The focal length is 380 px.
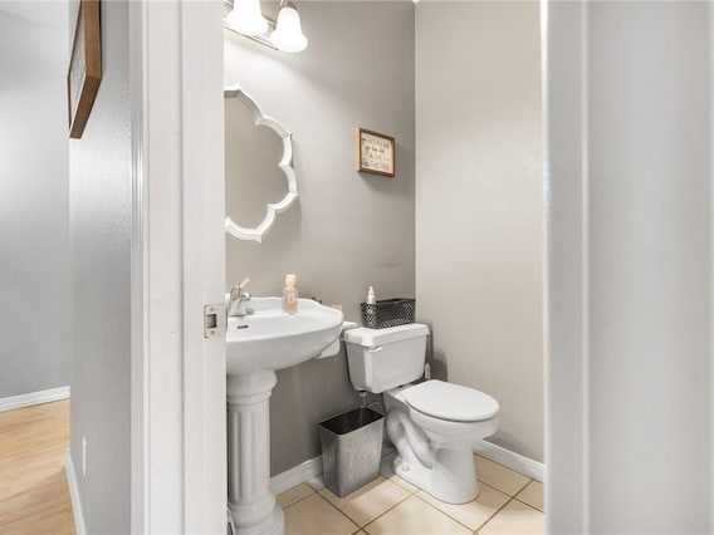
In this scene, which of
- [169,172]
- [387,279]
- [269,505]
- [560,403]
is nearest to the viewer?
[560,403]

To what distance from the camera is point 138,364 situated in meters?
0.63

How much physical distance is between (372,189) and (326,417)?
1190 millimetres

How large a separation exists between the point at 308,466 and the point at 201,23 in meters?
1.72

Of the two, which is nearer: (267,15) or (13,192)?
(267,15)

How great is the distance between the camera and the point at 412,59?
7.39ft

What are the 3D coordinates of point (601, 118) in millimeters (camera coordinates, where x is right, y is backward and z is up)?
(131, -199, 80)

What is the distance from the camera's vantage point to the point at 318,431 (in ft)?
5.85

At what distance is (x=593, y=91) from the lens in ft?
0.66

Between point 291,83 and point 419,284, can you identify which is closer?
point 291,83

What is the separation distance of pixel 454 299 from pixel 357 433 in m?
0.87

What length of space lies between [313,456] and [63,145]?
2.78 m

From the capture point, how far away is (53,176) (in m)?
2.70

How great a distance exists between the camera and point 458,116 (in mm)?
2041

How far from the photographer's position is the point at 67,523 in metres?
1.49

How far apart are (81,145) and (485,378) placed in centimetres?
202

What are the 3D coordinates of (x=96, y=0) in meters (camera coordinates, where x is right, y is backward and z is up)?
(-0.64, -0.92, 0.65)

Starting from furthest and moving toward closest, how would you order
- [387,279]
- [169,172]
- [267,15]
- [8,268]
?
1. [8,268]
2. [387,279]
3. [267,15]
4. [169,172]

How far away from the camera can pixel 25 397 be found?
260cm

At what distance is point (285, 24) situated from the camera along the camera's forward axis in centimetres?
156

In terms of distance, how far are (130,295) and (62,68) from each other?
3.03 m

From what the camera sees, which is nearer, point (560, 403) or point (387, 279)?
point (560, 403)

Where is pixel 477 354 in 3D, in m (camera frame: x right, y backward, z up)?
(0.63, -1.97, -0.46)
